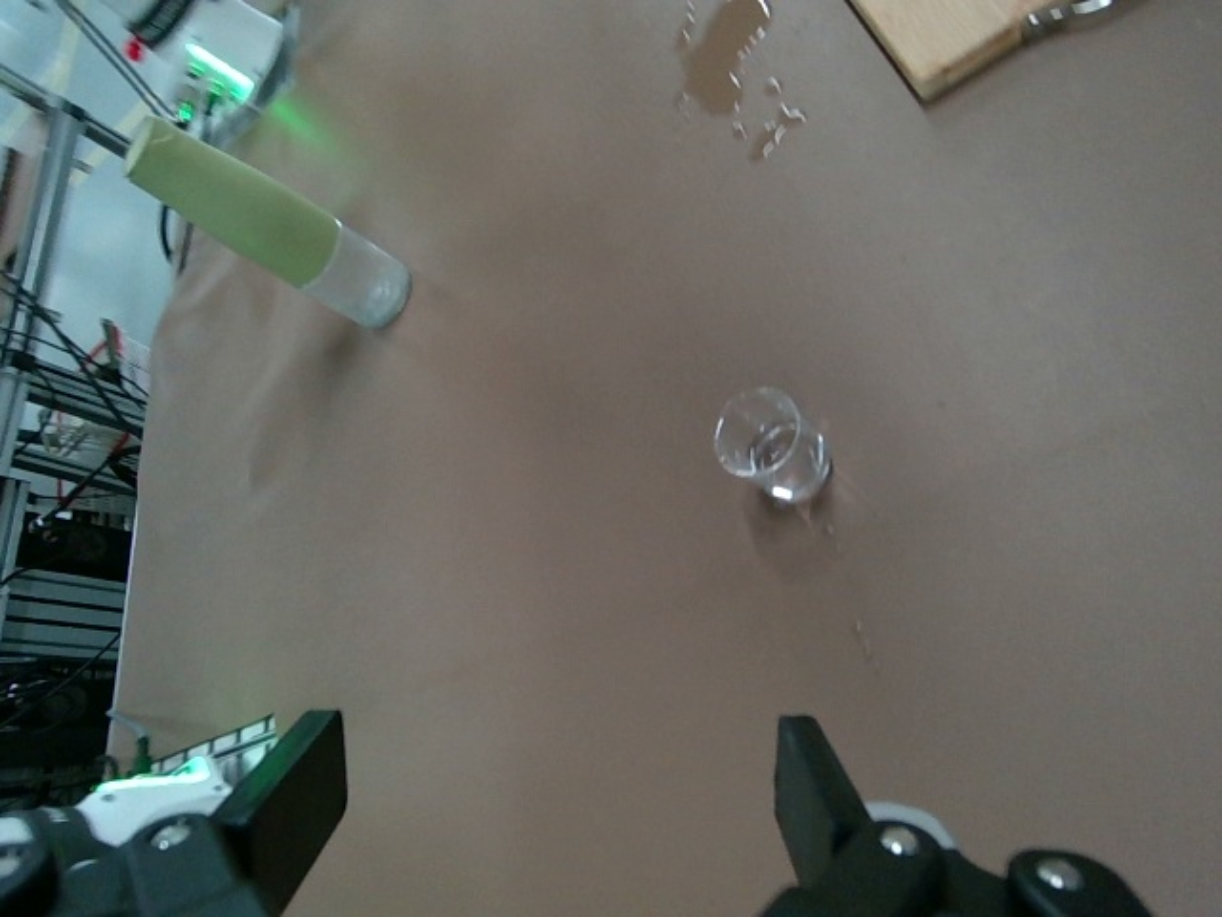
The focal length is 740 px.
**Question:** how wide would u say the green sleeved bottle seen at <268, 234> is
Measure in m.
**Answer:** That'd be about 0.066 m.

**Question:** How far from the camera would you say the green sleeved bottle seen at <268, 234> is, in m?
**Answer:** I'd estimate 0.593 m.

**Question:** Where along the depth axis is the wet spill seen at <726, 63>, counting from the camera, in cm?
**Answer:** The wet spill seen at <726, 63> sits about 56.3 cm away.

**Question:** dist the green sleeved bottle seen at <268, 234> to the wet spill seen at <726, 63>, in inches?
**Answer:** They're about 15.2 in apart.

